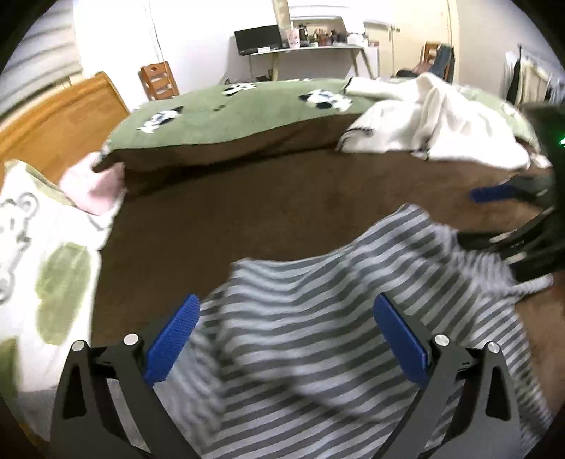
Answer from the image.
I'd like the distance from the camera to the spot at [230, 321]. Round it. 20 cm
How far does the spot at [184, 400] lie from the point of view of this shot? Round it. 17 cm
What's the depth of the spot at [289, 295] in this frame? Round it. 24 cm
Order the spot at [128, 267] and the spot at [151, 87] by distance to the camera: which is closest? The spot at [128, 267]
